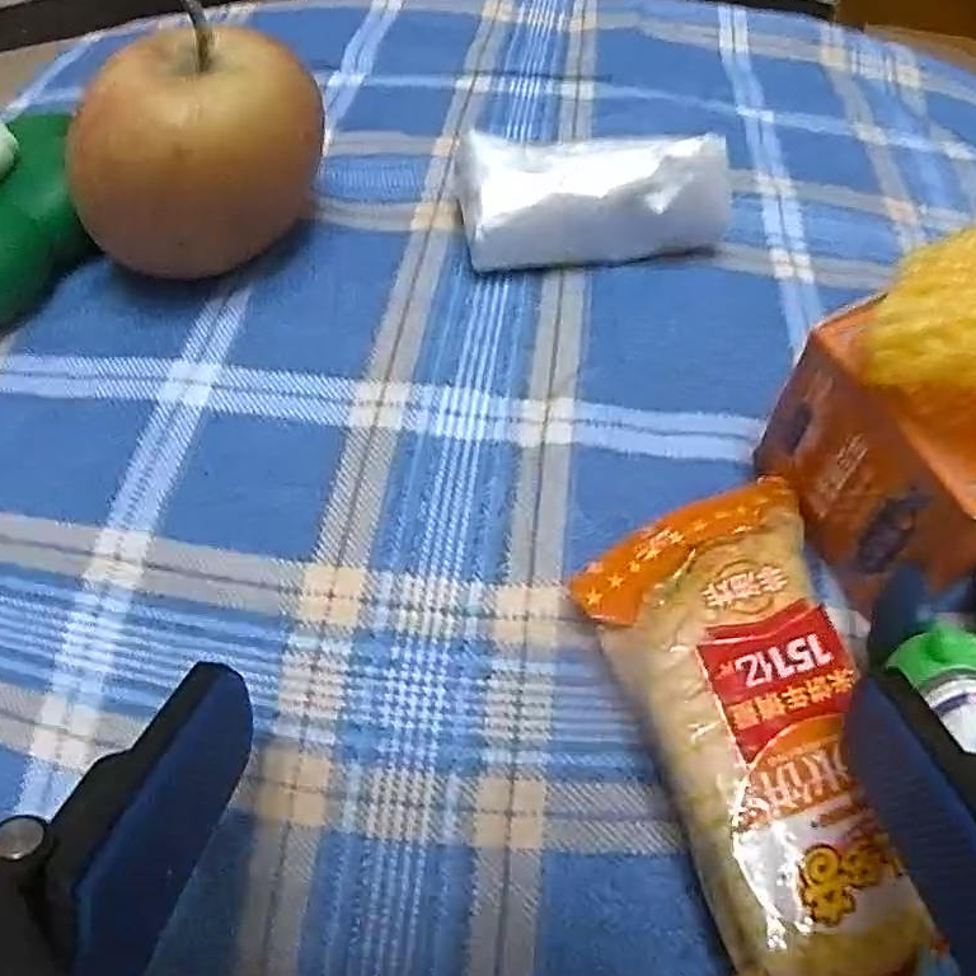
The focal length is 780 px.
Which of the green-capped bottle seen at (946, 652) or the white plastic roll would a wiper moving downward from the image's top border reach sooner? the white plastic roll
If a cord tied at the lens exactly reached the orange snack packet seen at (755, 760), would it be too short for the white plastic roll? yes
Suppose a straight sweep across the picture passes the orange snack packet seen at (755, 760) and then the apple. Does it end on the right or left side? left
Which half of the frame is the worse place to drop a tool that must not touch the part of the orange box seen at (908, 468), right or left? right
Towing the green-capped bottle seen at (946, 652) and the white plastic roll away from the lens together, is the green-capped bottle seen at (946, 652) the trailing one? yes
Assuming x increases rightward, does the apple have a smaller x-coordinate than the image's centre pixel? yes
